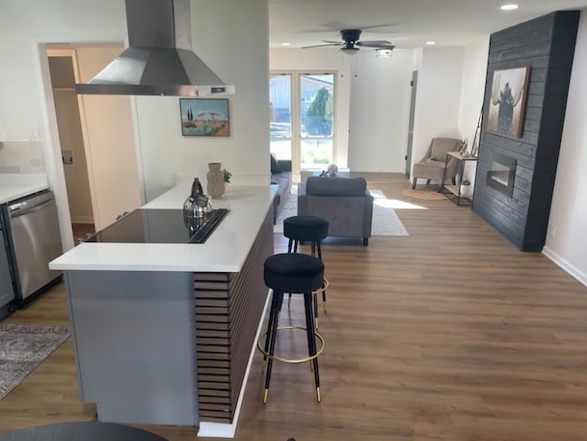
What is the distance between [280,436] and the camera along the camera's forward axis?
7.78 feet

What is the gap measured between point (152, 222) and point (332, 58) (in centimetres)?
701

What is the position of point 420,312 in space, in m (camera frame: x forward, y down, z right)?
(3.74, 0.78, 1.08)

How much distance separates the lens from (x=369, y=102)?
9.80 metres

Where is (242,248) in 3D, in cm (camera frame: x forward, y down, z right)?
(232, 15, -27)

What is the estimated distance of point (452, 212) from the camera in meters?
6.87

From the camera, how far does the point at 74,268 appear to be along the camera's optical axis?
2098mm

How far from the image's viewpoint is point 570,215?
4567 mm

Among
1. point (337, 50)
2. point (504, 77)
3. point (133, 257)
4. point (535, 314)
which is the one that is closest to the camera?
point (133, 257)

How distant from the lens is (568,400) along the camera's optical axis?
8.67 feet

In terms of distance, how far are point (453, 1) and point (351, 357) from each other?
3.30 m

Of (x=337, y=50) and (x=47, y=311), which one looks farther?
(x=337, y=50)

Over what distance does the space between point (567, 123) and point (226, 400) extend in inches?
174

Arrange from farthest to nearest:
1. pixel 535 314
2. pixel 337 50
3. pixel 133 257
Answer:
pixel 337 50
pixel 535 314
pixel 133 257

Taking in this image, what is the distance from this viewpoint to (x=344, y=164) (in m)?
9.32

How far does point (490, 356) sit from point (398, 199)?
189 inches

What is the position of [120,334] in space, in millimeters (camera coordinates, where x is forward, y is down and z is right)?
(2321, 598, -911)

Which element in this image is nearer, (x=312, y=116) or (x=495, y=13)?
(x=495, y=13)

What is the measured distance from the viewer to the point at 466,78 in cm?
812

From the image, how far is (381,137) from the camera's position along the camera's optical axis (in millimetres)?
10004

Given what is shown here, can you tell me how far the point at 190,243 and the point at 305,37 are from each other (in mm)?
5233

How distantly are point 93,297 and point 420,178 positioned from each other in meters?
7.05

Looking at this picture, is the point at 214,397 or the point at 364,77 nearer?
the point at 214,397
